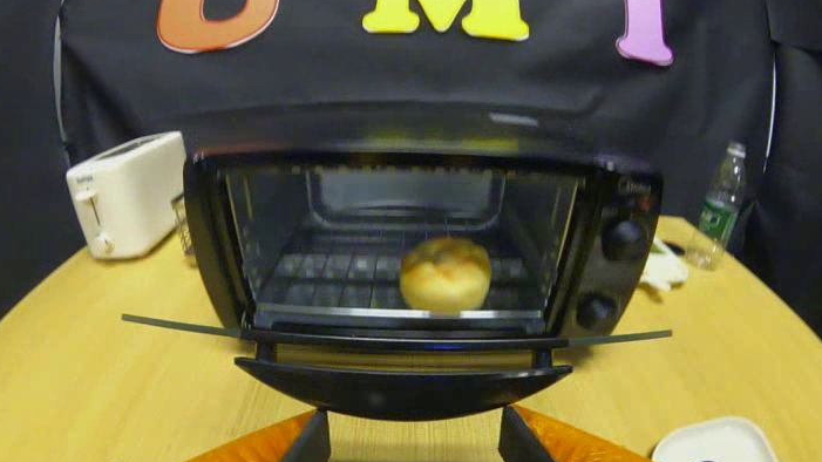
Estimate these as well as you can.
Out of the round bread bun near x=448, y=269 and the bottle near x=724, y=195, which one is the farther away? The bottle.
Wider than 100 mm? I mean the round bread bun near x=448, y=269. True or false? False.
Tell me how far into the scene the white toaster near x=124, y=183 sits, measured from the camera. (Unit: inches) Roughly 14.0 in.
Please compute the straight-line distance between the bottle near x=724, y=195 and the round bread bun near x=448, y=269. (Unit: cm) Roughly 41.3 cm.
